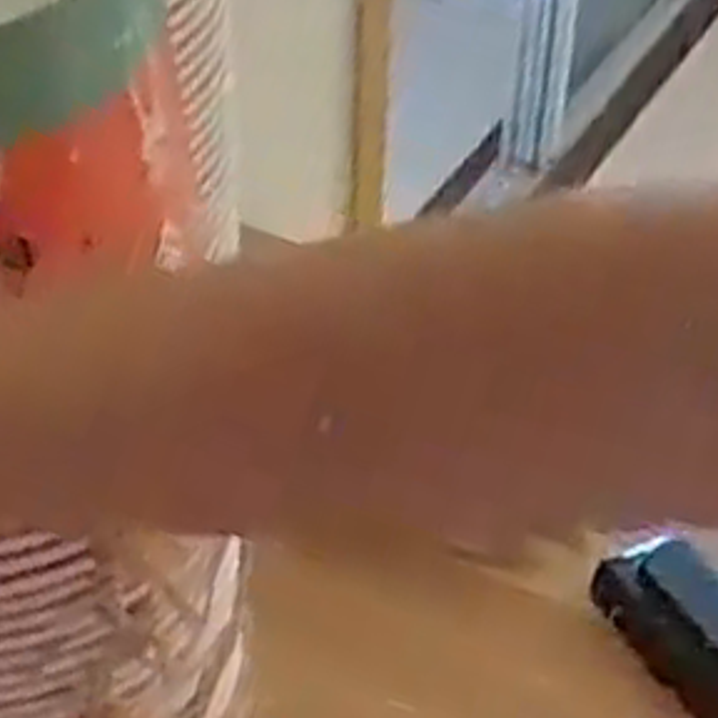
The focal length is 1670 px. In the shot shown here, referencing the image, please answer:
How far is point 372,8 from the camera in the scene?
269.2cm

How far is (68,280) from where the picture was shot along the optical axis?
1.324 ft

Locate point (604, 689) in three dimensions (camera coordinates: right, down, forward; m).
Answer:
(0.102, 0.137, 0.697)

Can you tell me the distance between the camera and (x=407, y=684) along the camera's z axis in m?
0.69

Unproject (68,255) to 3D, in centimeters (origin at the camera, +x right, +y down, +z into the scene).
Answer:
(-7.0, -2.5, 40.0)

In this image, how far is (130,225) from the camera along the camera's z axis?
1.364 feet

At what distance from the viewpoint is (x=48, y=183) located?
0.39 m

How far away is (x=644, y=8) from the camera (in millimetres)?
2786

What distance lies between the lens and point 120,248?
1.348ft

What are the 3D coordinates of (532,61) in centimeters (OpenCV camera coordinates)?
(28.3, -49.0, 282.2)

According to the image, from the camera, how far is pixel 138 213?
0.42m

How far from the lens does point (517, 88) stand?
2884 millimetres
